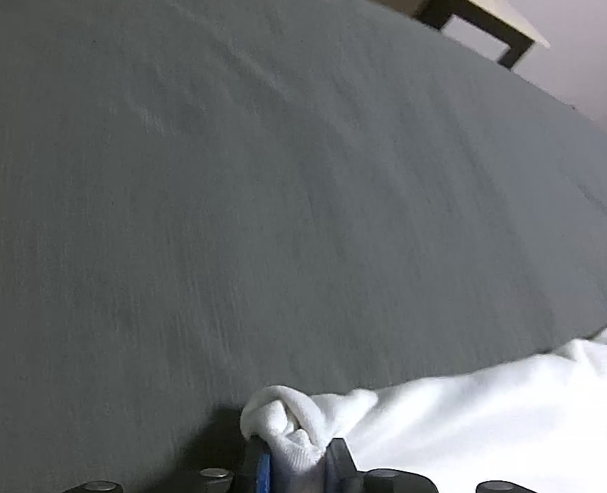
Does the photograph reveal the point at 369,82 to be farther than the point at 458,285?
Yes

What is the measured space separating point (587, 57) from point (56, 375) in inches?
94.64

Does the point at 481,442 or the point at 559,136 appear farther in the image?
the point at 559,136

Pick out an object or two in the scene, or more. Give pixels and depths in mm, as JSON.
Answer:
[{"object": "white garment", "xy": [529, 419], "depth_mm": 185}, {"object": "dark grey sheet", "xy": [158, 174], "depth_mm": 168}]

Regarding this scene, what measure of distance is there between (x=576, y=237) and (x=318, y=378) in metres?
0.260

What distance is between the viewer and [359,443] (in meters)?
0.145

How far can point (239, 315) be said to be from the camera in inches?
5.85

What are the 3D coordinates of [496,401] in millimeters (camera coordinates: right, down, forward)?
(73, 57, 180)

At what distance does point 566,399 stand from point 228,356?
0.159 m

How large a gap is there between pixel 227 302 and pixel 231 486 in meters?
0.062

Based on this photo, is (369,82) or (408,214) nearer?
(408,214)

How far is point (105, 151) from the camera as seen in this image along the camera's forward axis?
164 mm

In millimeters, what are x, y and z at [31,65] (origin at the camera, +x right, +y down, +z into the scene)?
(-103, -74, 173)

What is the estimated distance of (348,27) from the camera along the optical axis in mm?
340

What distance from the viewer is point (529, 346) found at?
212 millimetres

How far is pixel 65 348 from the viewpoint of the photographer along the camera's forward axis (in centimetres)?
11.6

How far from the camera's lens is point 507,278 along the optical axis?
238 mm

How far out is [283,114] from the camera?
22.7 cm
